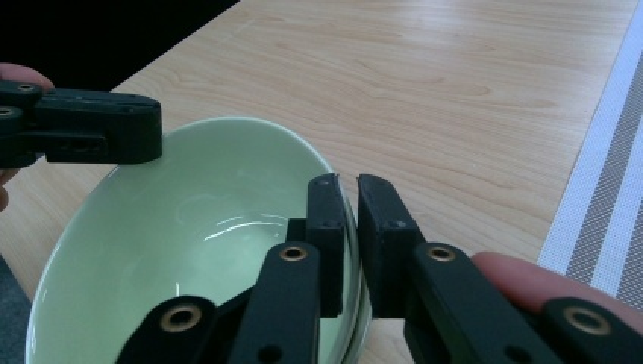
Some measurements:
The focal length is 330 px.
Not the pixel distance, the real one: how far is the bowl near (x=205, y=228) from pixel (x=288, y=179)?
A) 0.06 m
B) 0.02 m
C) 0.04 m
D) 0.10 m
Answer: A
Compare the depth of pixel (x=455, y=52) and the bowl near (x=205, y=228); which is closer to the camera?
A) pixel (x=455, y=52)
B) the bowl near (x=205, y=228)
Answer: B
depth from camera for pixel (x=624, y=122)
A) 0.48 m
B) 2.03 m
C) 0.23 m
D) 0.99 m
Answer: C
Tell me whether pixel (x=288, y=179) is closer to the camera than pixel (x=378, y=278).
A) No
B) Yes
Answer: A
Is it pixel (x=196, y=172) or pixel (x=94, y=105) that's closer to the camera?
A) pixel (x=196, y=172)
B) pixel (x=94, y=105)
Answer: B
